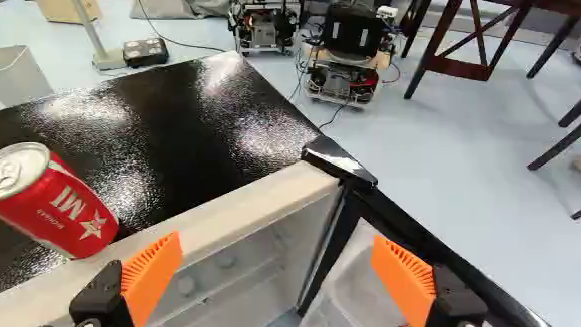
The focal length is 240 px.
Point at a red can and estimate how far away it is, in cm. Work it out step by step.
Pixel: (47, 201)
Endpoints: (26, 233), (66, 166)
Size in pixels = √((66 - 26)² + (233 - 166)²) = 78 px
Real size ≈ 6.2 cm
Distance = focal length · real size / size in pixels = 240 · 6.2 / 78 = 19.1 cm
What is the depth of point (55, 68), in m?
2.038
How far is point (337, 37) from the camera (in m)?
1.363
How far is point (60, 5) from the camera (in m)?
2.479
